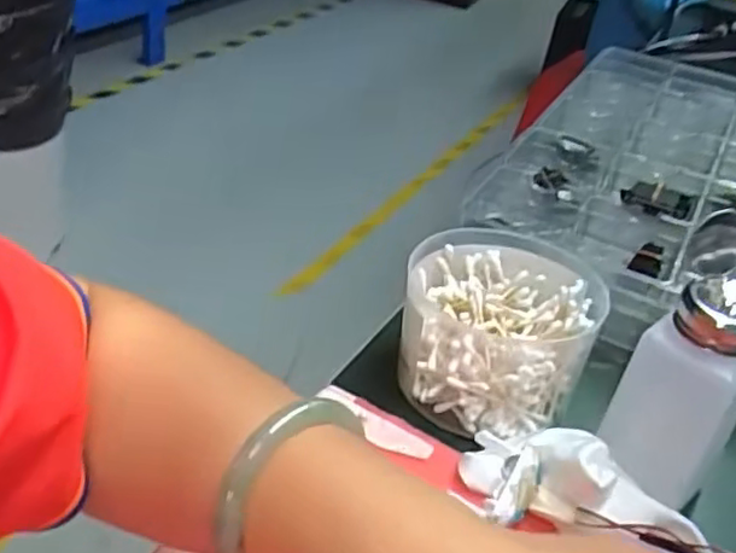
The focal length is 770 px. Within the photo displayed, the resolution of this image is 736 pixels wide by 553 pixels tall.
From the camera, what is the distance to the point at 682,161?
0.69 meters

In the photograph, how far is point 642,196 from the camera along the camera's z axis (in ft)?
2.03

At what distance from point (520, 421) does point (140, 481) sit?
24.0 centimetres

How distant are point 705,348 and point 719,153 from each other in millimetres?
368

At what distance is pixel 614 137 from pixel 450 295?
31.0 centimetres

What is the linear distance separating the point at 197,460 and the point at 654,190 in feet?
1.54

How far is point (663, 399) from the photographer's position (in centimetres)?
39.7

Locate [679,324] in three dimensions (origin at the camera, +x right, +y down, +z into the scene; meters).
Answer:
(0.153, 0.023, 0.378)

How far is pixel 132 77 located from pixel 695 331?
7.254 ft

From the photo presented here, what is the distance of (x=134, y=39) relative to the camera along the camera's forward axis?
2212 millimetres

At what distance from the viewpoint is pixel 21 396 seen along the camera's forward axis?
0.733ft

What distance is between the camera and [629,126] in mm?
698

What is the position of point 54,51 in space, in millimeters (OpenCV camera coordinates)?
(-530, -381, 1288)

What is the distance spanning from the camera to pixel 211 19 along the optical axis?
2407 millimetres

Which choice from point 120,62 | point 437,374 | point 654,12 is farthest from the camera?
point 120,62

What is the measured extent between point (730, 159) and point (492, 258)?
0.32 m

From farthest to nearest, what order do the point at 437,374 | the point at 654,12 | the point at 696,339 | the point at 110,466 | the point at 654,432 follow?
1. the point at 654,12
2. the point at 437,374
3. the point at 654,432
4. the point at 696,339
5. the point at 110,466

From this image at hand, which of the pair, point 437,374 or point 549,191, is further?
point 549,191

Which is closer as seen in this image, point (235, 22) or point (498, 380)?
point (498, 380)

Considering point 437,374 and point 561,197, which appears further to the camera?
point 561,197

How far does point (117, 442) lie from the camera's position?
0.28 m

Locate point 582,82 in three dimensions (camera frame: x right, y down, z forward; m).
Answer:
(0.218, -0.197, 0.783)

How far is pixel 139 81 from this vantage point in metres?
2.32
